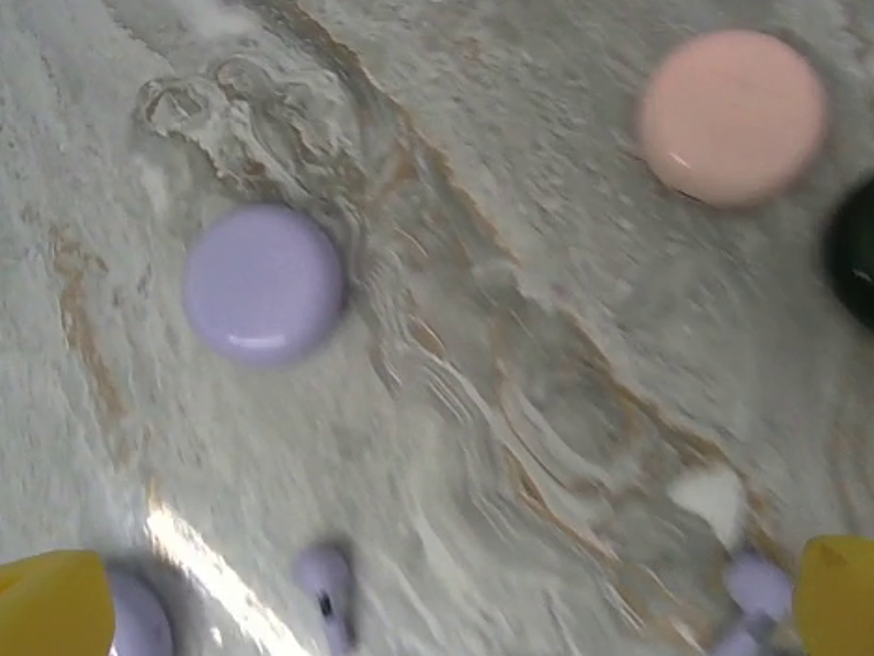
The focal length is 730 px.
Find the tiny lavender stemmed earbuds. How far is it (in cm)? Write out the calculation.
Position in the image: (325, 578)
Opposite edges: (312, 544), (355, 635)
Size in pixels = sqrt((355 - 312)**2 + (635 - 544)**2) = 101 px
Real size ~ 3.0 cm
Distance = focal length * real size / size in pixels = 730 * 3.0 / 101 = 21.7 cm
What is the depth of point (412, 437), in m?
0.220
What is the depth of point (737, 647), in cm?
19.6
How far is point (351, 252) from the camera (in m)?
0.230
